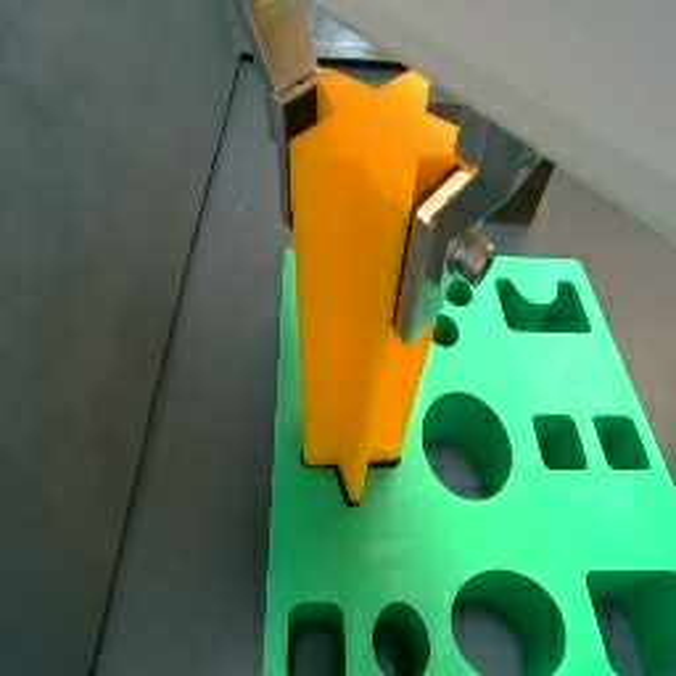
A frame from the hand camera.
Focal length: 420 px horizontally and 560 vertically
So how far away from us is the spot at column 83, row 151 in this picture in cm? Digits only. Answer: 30.2
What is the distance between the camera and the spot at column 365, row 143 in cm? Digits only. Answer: 12.5
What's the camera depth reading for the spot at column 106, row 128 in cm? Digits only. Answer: 32.5
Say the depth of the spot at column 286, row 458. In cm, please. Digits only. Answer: 23.1
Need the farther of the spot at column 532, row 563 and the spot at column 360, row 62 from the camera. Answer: spot at column 360, row 62
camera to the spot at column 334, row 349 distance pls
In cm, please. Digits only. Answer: 17.2
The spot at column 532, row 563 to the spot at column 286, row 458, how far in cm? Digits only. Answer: 13.5
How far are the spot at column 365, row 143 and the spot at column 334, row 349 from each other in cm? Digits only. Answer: 6.7
